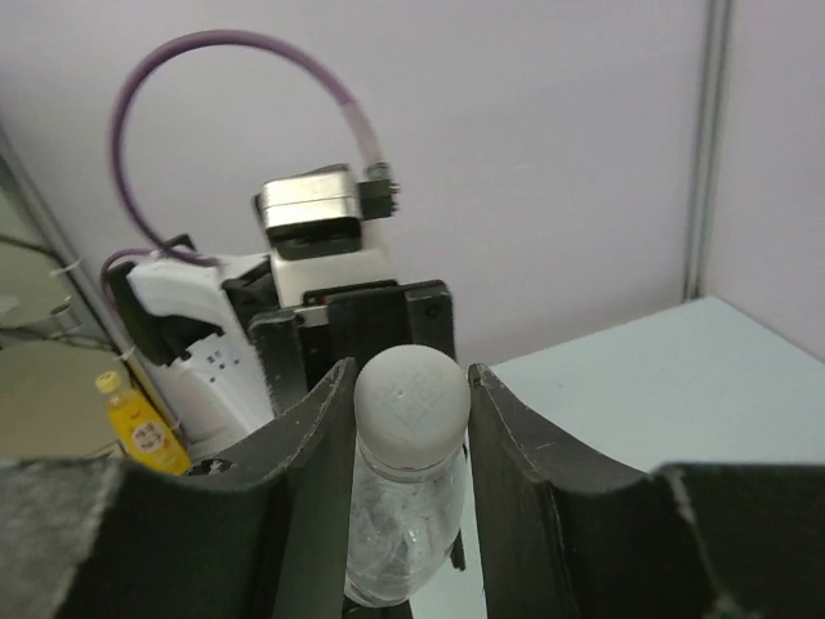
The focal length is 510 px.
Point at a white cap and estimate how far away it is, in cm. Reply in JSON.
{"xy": [410, 387], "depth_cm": 15.2}
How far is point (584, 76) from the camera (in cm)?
77.1
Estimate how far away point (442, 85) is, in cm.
73.1
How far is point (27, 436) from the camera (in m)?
0.88
